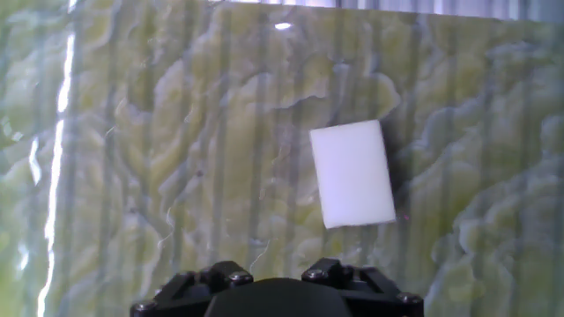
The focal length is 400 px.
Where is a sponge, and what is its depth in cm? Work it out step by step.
Pixel: (347, 144)
Opposite edges: (345, 125), (360, 224)
Size in the image = √((360 - 345)² + (224 - 125)²) = 100 px
Real size ≈ 9.6 cm
Depth = focal length × real size / size in the image = 400 × 9.6 / 100 = 38.4 cm
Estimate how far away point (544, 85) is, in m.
0.400
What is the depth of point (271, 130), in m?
0.410
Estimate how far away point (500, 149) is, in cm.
40.2
